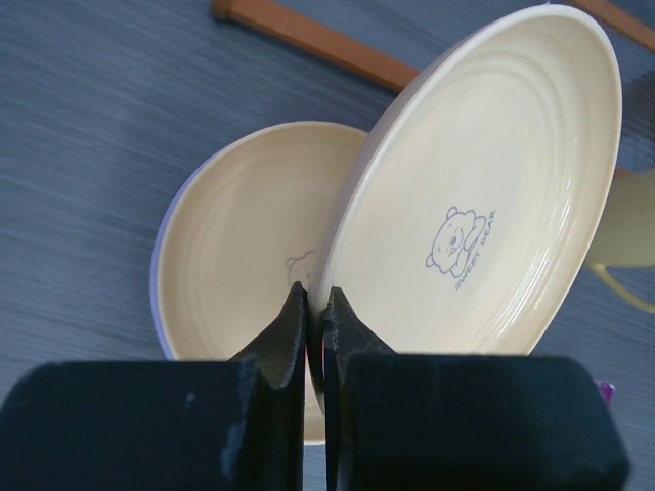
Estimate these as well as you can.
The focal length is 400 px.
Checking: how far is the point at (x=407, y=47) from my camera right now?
About 34 centimetres.

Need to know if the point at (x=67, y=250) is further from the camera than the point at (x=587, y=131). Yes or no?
Yes.

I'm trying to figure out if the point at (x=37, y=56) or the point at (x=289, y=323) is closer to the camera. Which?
The point at (x=289, y=323) is the nearer one.

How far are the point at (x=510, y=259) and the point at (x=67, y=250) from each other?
~26 centimetres

